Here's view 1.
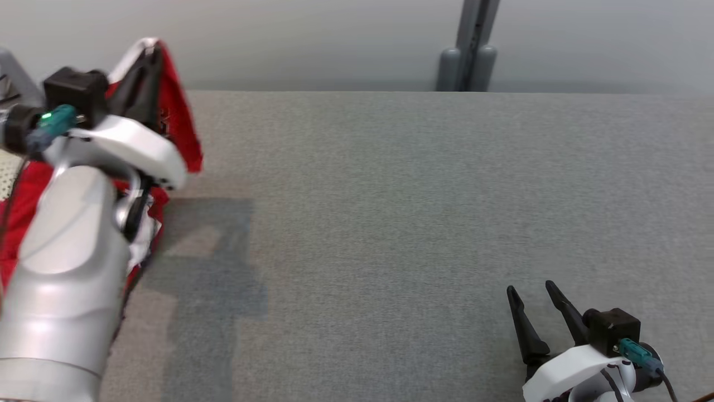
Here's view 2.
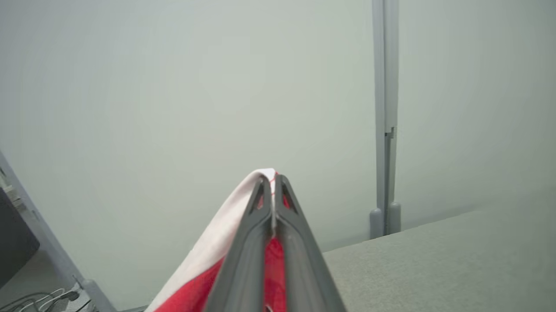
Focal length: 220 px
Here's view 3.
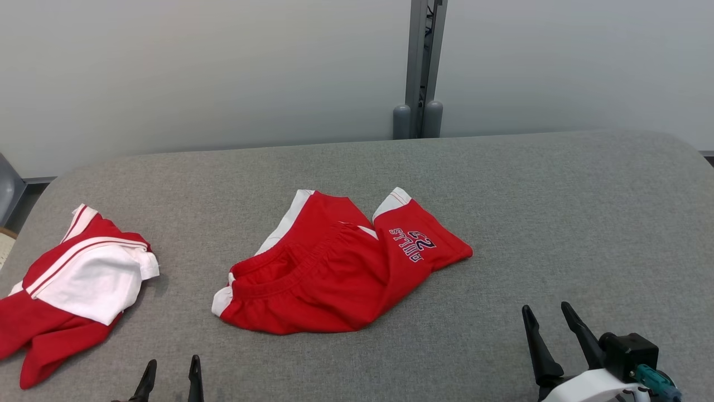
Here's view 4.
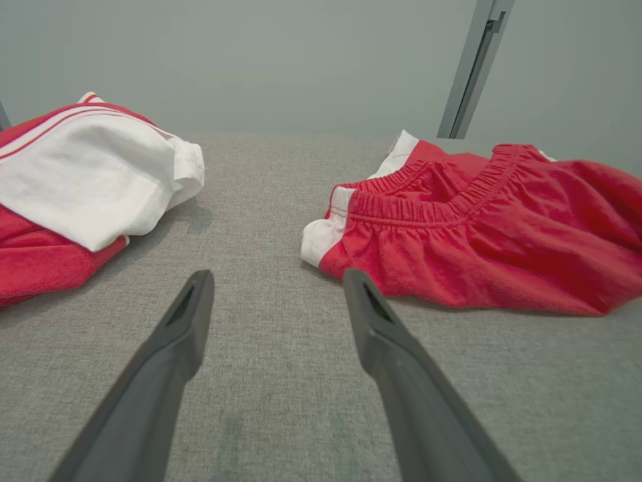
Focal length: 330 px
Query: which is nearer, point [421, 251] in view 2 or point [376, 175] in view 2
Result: point [421, 251] in view 2
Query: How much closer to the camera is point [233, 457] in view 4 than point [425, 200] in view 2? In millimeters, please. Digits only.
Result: 550
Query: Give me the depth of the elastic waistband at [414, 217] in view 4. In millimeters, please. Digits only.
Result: 203
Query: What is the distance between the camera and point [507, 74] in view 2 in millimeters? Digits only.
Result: 571
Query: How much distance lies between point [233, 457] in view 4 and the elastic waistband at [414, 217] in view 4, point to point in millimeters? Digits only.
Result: 154
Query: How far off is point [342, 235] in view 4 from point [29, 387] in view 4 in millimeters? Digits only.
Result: 182
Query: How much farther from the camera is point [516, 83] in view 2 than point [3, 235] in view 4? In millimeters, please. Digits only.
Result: 415
